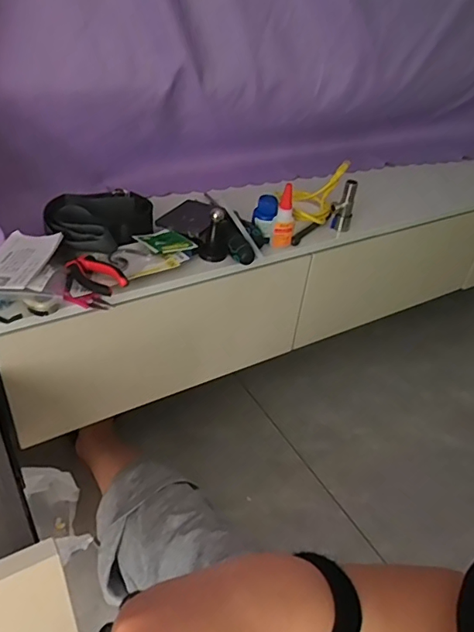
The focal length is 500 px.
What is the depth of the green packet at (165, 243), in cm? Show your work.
Endpoints: (133, 237), (197, 246)
True span ~ 9.5 cm
Span in pixels = sqrt((197 - 133)**2 + (246 - 237)**2) = 65 px
Distance from the camera = focal length * true span / span in pixels = 500 * 9.5 / 65 = 73.1 cm
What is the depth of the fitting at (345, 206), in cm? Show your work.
Endpoints: (351, 179), (338, 232)
True span ~ 9.4 cm
Span in pixels = sqrt((351 - 338)**2 + (232 - 179)**2) = 55 px
Distance from the camera = focal length * true span / span in pixels = 500 * 9.4 / 55 = 85.5 cm
